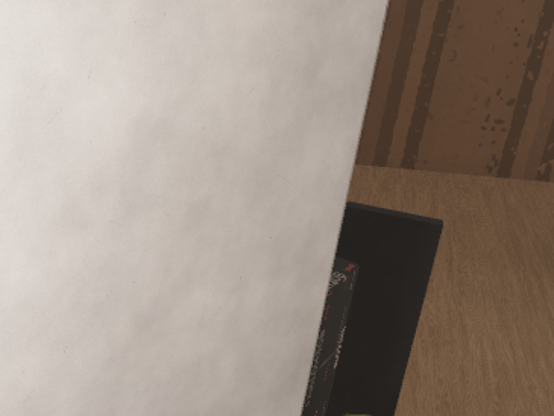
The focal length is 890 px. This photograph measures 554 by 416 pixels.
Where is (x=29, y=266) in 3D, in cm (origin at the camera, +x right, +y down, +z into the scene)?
(-9.5, 2.2, 33.6)

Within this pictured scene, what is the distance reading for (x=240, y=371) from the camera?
1.623 feet

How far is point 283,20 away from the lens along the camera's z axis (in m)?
0.414

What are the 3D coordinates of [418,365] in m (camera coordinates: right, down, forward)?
(0.415, 0.462, 2.616)

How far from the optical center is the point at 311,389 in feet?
2.513

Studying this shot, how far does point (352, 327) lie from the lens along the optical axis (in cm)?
117.0

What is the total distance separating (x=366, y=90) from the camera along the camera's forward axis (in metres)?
0.500

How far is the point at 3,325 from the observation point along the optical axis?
33.6 centimetres

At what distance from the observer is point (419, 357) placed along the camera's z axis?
8.731ft

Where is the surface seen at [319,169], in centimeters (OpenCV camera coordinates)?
(2.3, -2.1, 48.8)

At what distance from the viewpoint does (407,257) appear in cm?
112.7

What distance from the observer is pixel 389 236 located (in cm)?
112.1
